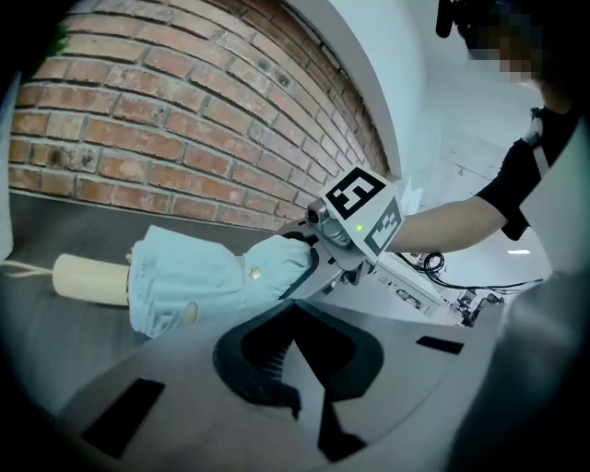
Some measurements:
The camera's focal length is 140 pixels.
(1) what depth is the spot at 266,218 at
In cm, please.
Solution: approximately 46.8 cm
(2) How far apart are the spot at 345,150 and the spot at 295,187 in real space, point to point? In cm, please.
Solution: approximately 32.5 cm
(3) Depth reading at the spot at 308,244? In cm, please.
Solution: approximately 17.6 cm
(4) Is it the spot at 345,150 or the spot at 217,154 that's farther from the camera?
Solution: the spot at 345,150
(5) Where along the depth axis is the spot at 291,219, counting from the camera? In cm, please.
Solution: approximately 54.9 cm
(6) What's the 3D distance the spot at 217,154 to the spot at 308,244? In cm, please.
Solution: approximately 30.7 cm
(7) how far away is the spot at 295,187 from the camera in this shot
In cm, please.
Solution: approximately 48.8 cm
